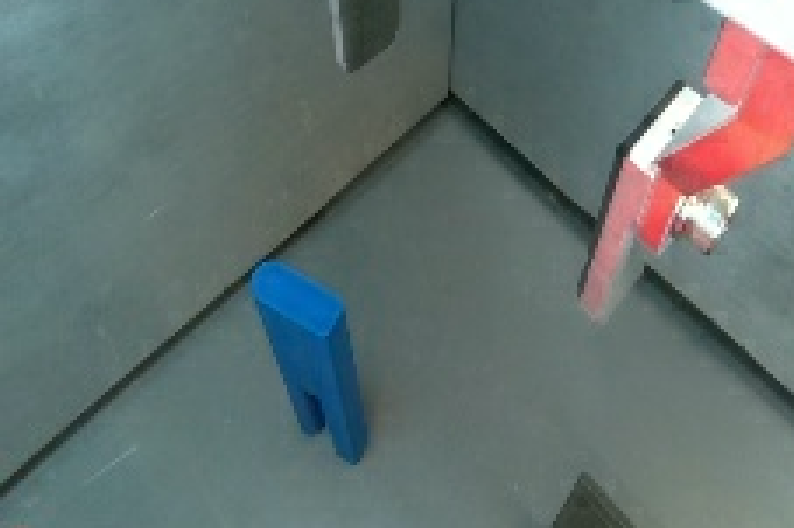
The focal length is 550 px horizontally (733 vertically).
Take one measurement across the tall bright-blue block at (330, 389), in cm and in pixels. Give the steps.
Real size ≈ 9.9 cm
Edge pixels: (284, 263), (357, 460)
Size in pixels = √((357 - 284)² + (460 - 263)²) = 210 px
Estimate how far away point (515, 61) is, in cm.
38.3
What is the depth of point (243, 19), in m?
0.329
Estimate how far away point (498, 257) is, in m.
0.352
